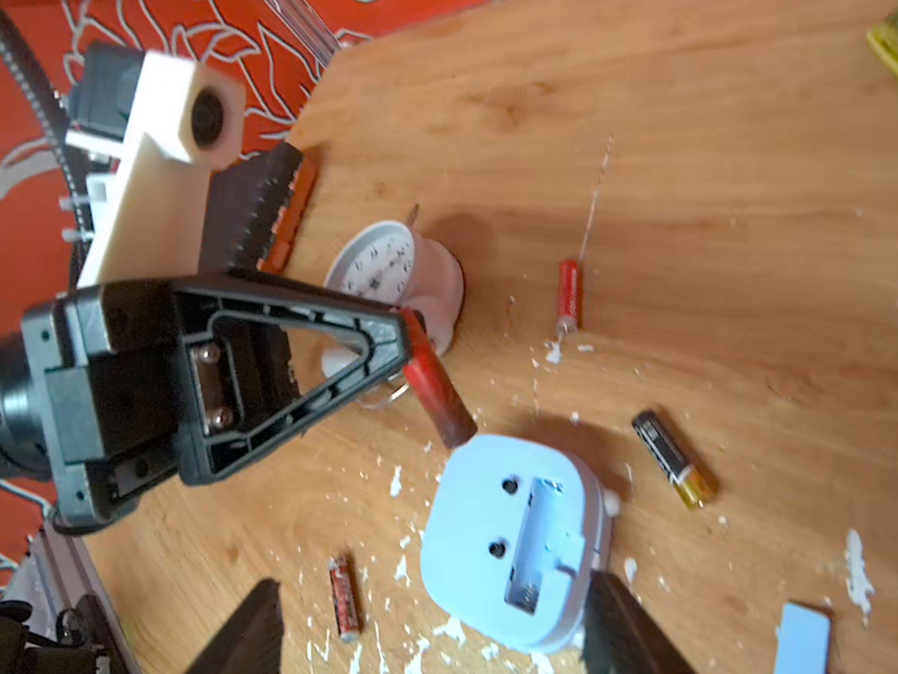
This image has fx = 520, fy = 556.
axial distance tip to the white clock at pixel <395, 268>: 31.2 cm
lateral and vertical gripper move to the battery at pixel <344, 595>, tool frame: 6.4 cm left; 21.7 cm down
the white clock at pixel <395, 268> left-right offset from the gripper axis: 3.7 cm left
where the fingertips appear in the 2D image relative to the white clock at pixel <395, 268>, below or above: below
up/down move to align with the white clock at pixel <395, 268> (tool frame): 6.5 cm down
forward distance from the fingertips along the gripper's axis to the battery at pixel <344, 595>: 16.0 cm
